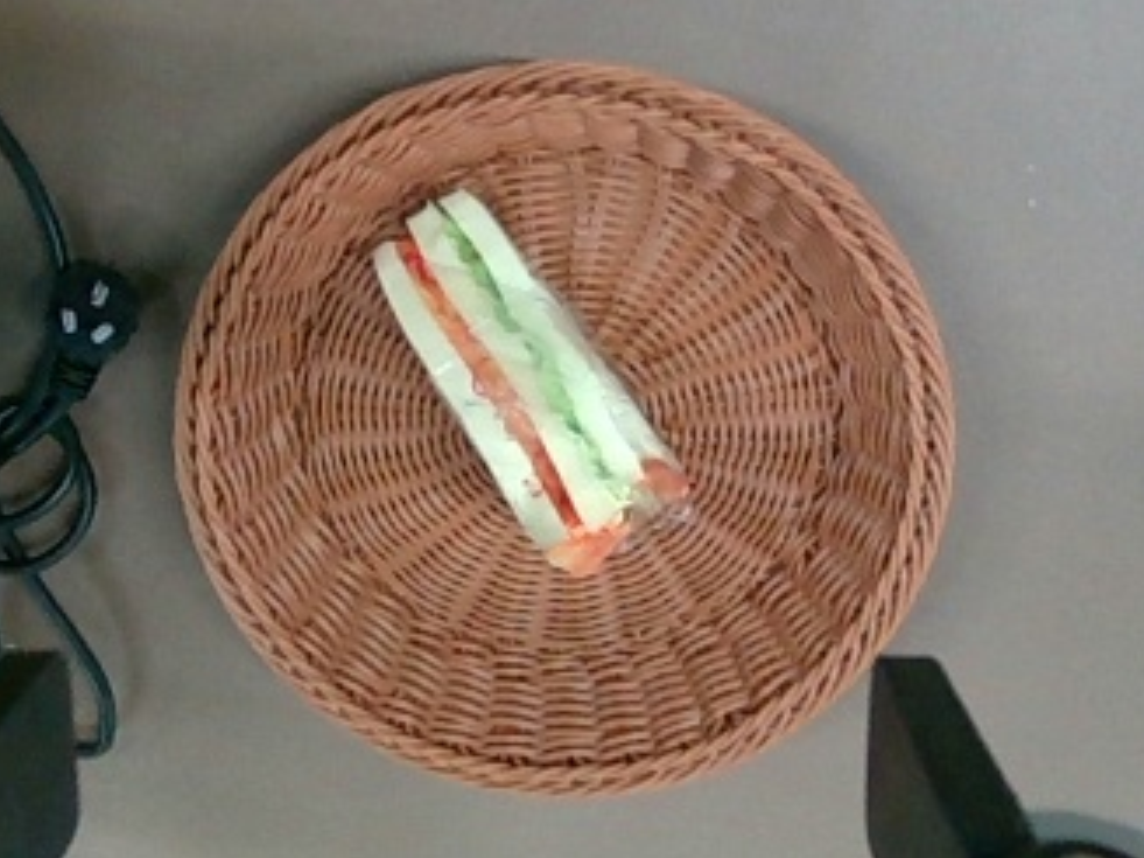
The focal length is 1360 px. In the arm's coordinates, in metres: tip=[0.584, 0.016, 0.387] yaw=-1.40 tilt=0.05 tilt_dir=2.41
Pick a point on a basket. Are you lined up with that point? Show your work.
Basket: at (785, 576)
Going straight down, the gripper lands at: (584, 183)
Gap right in the picture ≈ 0.082 m
Gap up in the picture ≈ -0.164 m
Picture right, in the arm's axes = (cos(yaw), sin(yaw)) = (cos(-1.40), sin(-1.40)) = (0.170, -0.985)
Picture up, in the arm's axes = (-sin(yaw), cos(yaw)) = (0.985, 0.170)
Move = gap right * picture right + gap up * picture up = 0.082 * (0.170, -0.985) + (-0.164) * (0.985, 0.170) = (-0.148, -0.109) m
Target = tip + move = (0.584, 0.016) + (-0.148, -0.109) = (0.436, -0.093) m
Length of the move = sqrt((-0.148)^2 + (-0.109)^2) = 0.184 m
Lined up (within 0.02 m)? 0.184 >= 0.02, so no
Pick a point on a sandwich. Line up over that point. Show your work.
Sandwich: at (523, 379)
Going straight down, the gripper lands at: (584, 183)
Gap right in the picture ≈ -0.019 m
Gap up in the picture ≈ -0.056 m
Picture right, in the arm's axes = (cos(yaw), sin(yaw)) = (cos(-1.40), sin(-1.40)) = (0.170, -0.985)
Picture up, in the arm's axes = (-sin(yaw), cos(yaw)) = (0.985, 0.170)
Move = gap right * picture right + gap up * picture up = -0.019 * (0.170, -0.985) + (-0.056) * (0.985, 0.170) = (-0.058, 0.009) m
Target = tip + move = (0.584, 0.016) + (-0.058, 0.009) = (0.526, 0.025) m
Length of the move = sqrt((-0.058)^2 + 0.009^2) = 0.059 m
Lined up before the move (within 0.02 m)? 0.059 >= 0.02, so no
